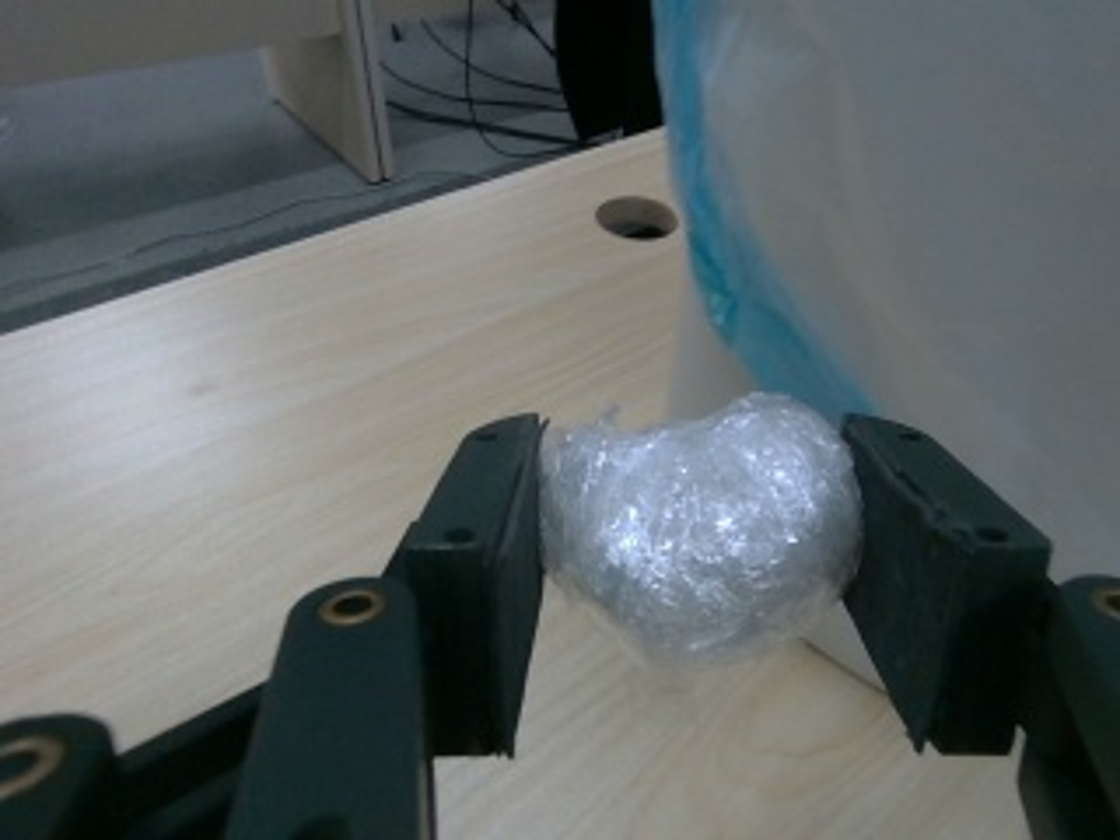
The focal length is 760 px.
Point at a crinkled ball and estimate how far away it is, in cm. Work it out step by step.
Location: (705, 509)
Endpoints: (547, 561), (860, 505)
Apparent size = sqrt((860 - 547)^2 + (561 - 505)^2) = 318 px
Real size ≈ 3.8 cm
Distance from the camera = focal length * real size / apparent size = 760 * 3.8 / 318 = 9.1 cm
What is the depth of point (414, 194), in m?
1.63
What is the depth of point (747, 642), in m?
0.09
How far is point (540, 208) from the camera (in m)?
0.45
